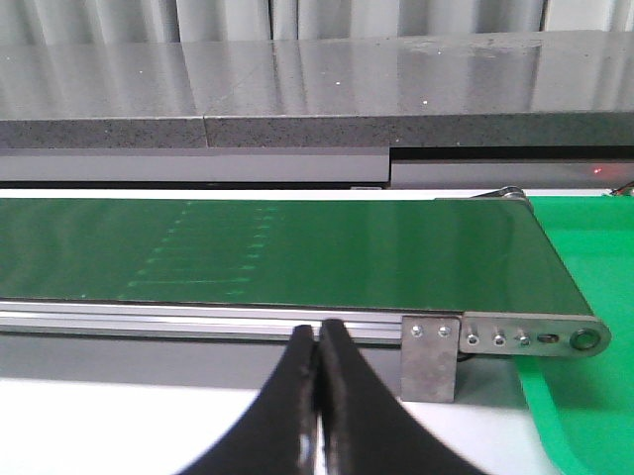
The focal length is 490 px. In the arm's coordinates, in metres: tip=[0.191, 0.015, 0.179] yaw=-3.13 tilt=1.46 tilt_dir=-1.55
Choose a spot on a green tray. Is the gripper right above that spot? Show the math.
Green tray: at (580, 398)
Going straight down, the gripper lands: below the picture
Gap right in the picture: about 0.159 m
Gap up in the picture: about 0.141 m
Picture right, in the arm's axes = (cos(yaw), sin(yaw)) = (cos(-3.13), sin(-3.13)) = (-1.000, -0.012)
Picture up, in the arm's axes = (-sin(yaw), cos(yaw)) = (0.012, -1.000)
Move = gap right * picture right + gap up * picture up = 0.159 * (-1.000, -0.012) + 0.141 * (0.012, -1.000) = (-0.157, -0.143) m
Target = tip + move = (0.191, 0.015) + (-0.157, -0.143) = (0.034, -0.128) m
Distance to move = sqrt((-0.157)^2 + (-0.143)^2) = 0.212 m
Lined up (within 0.02 m)? 0.212 >= 0.02, so no
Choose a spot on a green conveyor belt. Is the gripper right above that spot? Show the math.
Green conveyor belt: at (443, 254)
Going straight down, the gripper lands: below the picture
Gap right in the picture: about 0.082 m
Gap up in the picture: about 0.208 m
Picture right, in the arm's axes = (cos(yaw), sin(yaw)) = (cos(-3.13), sin(-3.13)) = (-1.000, -0.012)
Picture up, in the arm's axes = (-sin(yaw), cos(yaw)) = (0.012, -1.000)
Move = gap right * picture right + gap up * picture up = 0.082 * (-1.000, -0.012) + 0.208 * (0.012, -1.000) = (-0.080, -0.209) m
Target = tip + move = (0.191, 0.015) + (-0.080, -0.209) = (0.111, -0.194) m
Distance to move = sqrt((-0.080)^2 + (-0.209)^2) = 0.224 m
Lined up (within 0.02 m)? 0.224 >= 0.02, so no
